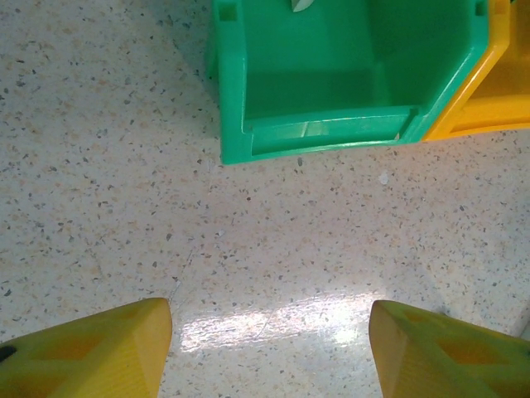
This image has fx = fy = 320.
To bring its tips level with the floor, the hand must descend 11 centimeters.
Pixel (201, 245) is 0 centimeters above the floor.
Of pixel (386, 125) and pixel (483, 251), pixel (386, 125) is higher.
